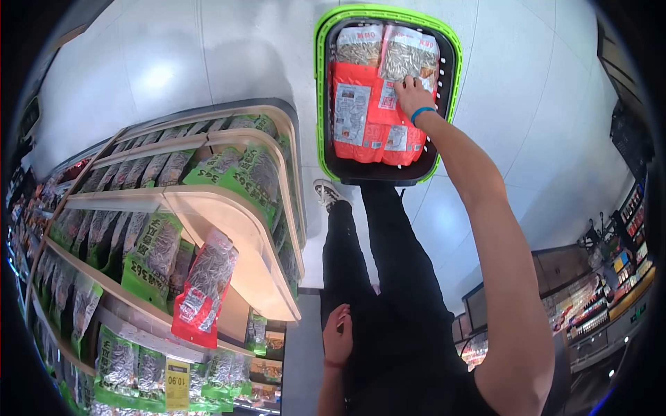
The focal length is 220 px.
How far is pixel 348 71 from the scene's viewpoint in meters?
0.51

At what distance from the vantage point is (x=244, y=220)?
482 mm

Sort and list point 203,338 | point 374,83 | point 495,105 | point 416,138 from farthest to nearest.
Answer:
point 495,105
point 416,138
point 374,83
point 203,338

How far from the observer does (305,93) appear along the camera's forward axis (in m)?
0.87

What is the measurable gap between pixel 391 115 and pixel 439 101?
15.4cm

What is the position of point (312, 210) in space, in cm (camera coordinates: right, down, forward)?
(-14.0, -0.9, 141.7)

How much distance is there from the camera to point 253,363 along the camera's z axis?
1809 mm

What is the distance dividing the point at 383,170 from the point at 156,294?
0.75m

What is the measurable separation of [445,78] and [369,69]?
0.21 metres

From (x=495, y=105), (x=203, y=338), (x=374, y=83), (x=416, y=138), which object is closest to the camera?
(x=203, y=338)

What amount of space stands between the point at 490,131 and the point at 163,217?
1422 mm

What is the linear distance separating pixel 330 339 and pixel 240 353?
645mm

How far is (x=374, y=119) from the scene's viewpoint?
0.55m

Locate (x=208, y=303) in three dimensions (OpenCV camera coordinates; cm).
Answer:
(-30.1, 22.1, 41.5)

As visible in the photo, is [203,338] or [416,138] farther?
[416,138]

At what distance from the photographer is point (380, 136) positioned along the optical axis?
1.950 ft

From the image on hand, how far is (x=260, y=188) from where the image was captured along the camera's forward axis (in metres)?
0.54

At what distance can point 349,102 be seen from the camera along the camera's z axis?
1.829 ft

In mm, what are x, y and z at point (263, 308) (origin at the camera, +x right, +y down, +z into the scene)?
(-373, 516, 1015)

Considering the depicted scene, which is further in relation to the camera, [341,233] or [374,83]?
[341,233]

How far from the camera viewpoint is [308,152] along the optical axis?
45.22 inches

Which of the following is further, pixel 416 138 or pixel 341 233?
pixel 341 233

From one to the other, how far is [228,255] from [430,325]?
1.763ft
